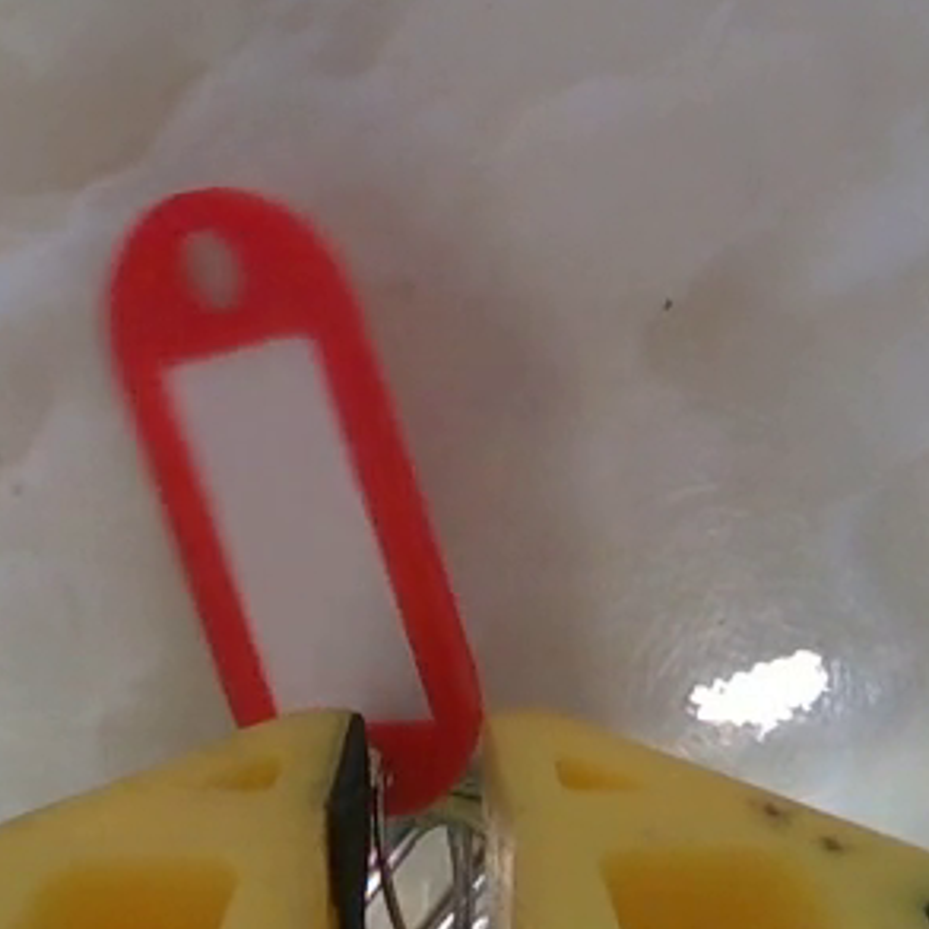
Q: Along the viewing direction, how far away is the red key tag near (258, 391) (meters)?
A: 0.097 m
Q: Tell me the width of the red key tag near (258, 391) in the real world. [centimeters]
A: 1.9 cm
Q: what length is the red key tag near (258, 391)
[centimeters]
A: 5.3 cm
